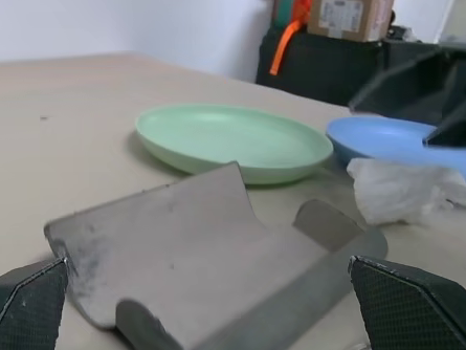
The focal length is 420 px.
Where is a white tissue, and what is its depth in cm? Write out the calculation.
Location: (394, 192)
Endpoints: (412, 166), (412, 222)
Apparent size = 222 - 166 = 56 px
True size ≈ 4.2 cm
Depth = focal length × true size / apparent size = 420 × 4.2 / 56 = 31.5 cm
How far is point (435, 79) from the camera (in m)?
0.291
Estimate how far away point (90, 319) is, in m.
0.193
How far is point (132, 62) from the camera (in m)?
0.783
